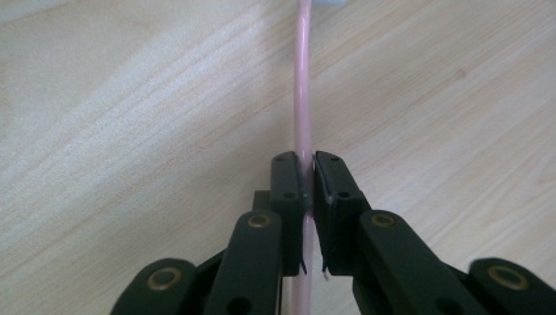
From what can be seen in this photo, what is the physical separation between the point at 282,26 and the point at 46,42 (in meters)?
0.090

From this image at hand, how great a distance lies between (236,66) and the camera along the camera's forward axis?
0.393 ft

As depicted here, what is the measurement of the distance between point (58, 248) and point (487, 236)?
20.8 cm

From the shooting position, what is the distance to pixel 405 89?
0.138m

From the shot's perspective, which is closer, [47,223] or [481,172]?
[47,223]

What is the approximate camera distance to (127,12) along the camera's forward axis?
0.109m

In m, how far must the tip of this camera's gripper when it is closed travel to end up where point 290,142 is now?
0.021

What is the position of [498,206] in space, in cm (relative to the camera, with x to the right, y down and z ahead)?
(12.3, 2.7, 15.7)

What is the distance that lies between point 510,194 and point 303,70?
0.137m

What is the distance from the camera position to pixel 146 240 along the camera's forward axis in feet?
0.387

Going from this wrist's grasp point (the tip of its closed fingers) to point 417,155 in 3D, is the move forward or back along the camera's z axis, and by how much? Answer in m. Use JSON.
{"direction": "forward", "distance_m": 0.030}

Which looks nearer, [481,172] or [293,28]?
[293,28]

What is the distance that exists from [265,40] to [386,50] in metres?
0.058

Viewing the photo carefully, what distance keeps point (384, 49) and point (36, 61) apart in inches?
5.65

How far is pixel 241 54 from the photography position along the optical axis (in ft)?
0.393

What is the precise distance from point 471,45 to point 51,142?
0.641ft

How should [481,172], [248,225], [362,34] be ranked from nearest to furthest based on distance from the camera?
[248,225]
[362,34]
[481,172]

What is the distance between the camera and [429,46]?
13.9cm

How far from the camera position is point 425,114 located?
0.466 ft

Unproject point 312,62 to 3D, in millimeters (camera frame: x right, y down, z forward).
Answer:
(15, -43, 127)

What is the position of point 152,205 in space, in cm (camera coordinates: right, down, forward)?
(-5.2, 2.0, 11.7)

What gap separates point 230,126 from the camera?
0.122 m

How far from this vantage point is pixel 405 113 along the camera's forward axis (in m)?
0.139

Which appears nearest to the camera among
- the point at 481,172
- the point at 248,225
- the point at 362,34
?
the point at 248,225

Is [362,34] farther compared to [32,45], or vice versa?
[362,34]

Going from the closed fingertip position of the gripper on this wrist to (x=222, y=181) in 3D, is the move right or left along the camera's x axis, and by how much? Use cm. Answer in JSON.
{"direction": "left", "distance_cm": 3.4}

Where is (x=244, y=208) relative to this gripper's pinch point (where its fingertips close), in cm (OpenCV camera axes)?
(-2.4, 1.5, 1.2)
